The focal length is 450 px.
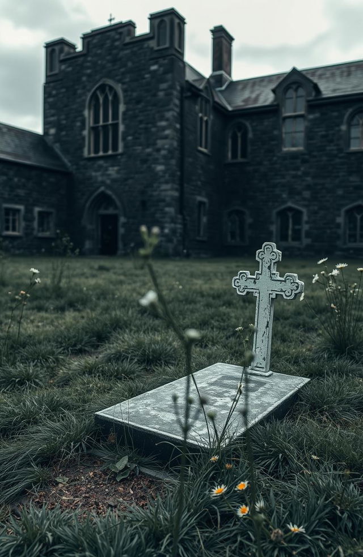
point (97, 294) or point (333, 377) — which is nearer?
point (333, 377)

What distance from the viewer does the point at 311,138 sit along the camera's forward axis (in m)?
20.0

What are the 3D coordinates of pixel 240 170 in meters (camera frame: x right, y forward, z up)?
(2.84, 21.66, 5.21)

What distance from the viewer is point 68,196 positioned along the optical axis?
21.1 metres

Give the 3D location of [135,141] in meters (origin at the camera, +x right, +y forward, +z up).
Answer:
(-1.94, 18.98, 5.76)

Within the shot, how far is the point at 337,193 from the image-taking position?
64.5 ft

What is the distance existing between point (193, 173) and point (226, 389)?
1717 cm

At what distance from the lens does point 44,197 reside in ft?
66.2

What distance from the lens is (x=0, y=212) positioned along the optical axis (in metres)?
18.6

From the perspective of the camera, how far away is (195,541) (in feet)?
5.90

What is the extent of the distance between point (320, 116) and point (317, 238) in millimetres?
5311

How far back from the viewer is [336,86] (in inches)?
792

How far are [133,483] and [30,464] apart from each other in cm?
60

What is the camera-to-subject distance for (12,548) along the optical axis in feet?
5.75

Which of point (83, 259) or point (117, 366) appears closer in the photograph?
point (117, 366)

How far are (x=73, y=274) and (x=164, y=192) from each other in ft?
30.6

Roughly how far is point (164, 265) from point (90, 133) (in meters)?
9.88

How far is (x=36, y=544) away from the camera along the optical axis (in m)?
1.78

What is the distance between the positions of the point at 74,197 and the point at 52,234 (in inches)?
78.4

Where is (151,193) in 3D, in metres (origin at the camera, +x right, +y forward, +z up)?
(-1.23, 18.69, 3.53)

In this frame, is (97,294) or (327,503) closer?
(327,503)

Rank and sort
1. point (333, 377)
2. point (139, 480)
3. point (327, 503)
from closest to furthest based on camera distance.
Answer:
point (327, 503)
point (139, 480)
point (333, 377)

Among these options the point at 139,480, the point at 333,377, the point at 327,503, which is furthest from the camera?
the point at 333,377
